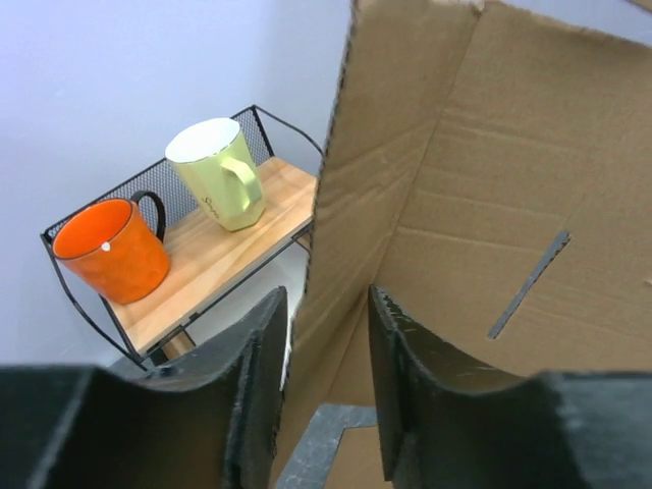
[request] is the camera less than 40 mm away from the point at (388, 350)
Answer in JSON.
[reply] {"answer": false}
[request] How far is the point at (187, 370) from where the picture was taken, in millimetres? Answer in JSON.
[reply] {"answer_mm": 76}
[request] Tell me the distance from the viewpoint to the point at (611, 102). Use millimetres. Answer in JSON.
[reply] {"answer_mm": 124}
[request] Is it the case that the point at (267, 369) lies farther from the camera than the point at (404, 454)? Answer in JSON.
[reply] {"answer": true}
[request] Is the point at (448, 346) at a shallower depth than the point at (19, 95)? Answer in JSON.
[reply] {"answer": true}
